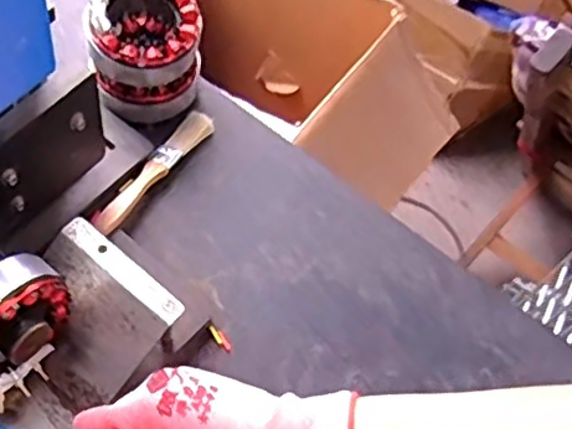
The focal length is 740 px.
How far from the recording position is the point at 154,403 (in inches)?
14.21

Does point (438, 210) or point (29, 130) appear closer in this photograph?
point (29, 130)

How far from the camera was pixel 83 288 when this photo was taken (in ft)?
1.527

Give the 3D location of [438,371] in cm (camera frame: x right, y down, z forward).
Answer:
(10.4, 11.2, 53.7)

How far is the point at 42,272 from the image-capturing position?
427 mm

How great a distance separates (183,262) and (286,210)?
0.309 feet

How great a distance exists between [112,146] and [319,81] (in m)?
0.751

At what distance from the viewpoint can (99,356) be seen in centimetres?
45.7

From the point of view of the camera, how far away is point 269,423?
36.0cm

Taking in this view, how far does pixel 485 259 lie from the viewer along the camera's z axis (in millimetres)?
1417

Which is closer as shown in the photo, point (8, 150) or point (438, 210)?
point (8, 150)

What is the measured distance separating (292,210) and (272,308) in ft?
0.285

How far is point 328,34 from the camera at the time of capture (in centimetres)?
122.2

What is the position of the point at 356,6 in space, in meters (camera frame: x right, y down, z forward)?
(0.093, -0.296, 1.166)

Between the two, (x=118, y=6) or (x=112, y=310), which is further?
(x=118, y=6)

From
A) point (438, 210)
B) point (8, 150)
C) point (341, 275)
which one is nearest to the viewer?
point (8, 150)

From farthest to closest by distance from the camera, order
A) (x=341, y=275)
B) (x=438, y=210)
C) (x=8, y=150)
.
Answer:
1. (x=438, y=210)
2. (x=341, y=275)
3. (x=8, y=150)

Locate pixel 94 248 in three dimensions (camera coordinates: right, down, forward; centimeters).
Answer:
(-12.6, 2.2, 47.3)

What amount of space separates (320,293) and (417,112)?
649mm

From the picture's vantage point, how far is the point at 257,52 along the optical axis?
4.269 feet

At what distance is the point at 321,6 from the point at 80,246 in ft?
2.657

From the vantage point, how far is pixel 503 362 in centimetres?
54.5

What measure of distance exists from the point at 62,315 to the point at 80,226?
6.4 cm
